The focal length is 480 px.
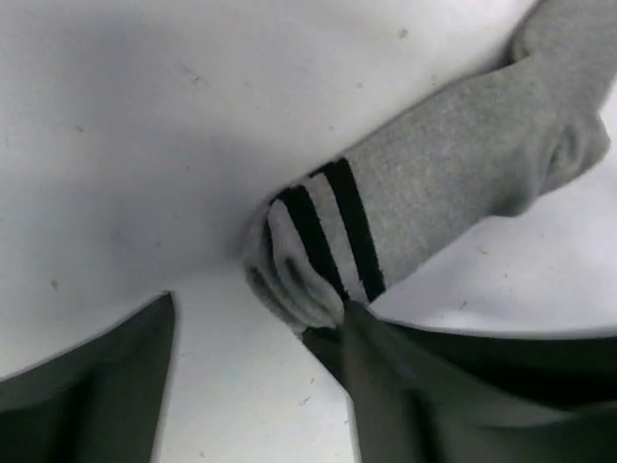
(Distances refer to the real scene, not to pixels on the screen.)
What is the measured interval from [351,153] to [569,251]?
0.702 feet

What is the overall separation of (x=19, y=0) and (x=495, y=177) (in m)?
0.19

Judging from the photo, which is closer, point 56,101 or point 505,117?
point 56,101

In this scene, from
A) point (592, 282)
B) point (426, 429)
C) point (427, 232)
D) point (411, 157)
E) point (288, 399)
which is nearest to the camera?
point (426, 429)

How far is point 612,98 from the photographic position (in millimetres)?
259

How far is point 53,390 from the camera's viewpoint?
72 millimetres

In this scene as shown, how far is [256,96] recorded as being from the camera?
6.02 inches

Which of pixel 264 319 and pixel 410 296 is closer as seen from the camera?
pixel 264 319

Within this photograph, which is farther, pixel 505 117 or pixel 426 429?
pixel 505 117

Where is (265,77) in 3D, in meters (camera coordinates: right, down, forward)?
(-0.013, -0.048, 0.151)

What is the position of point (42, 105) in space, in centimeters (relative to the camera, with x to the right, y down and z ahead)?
(-6.9, -3.3, 12.2)

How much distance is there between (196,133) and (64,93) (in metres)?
0.04

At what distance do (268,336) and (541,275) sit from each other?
0.658 ft

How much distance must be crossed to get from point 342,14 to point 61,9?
0.08 m

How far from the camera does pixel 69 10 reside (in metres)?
0.12

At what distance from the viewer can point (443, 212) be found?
0.718ft

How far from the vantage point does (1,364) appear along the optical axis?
0.15m

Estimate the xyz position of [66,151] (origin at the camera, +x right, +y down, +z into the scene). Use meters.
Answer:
(-0.067, -0.022, 0.130)

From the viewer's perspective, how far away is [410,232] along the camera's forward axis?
0.697 feet

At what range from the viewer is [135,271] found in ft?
0.52

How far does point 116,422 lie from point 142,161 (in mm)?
79

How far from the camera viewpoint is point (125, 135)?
13.7 centimetres

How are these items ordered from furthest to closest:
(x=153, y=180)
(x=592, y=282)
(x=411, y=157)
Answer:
(x=592, y=282), (x=411, y=157), (x=153, y=180)
